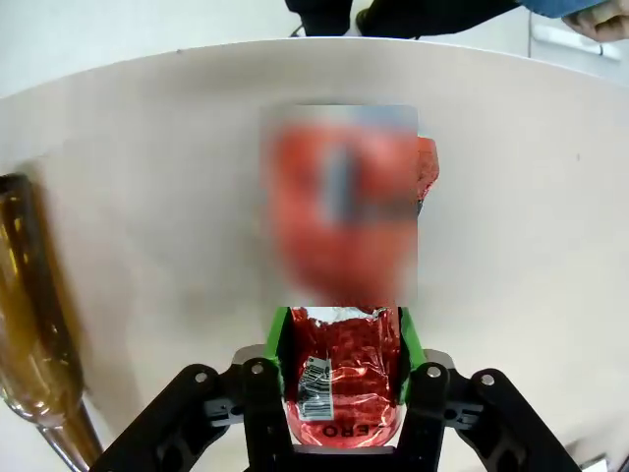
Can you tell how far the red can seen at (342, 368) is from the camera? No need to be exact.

12 centimetres

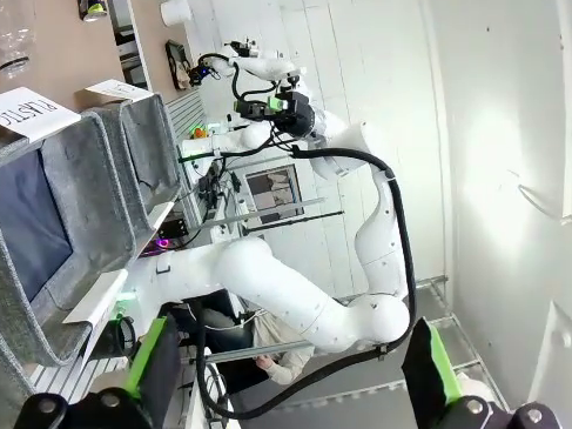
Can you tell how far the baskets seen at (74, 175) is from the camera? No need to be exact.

56 centimetres

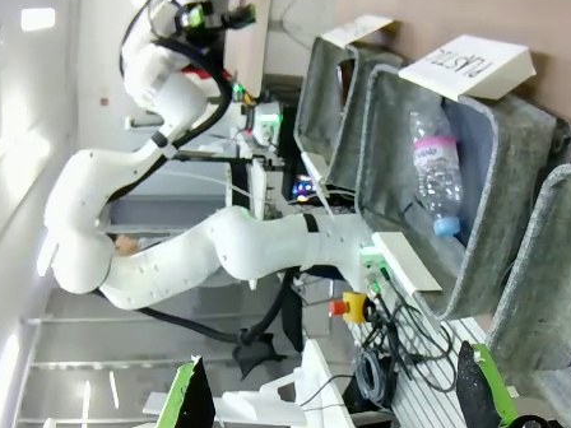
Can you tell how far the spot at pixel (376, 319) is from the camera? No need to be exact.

104 centimetres

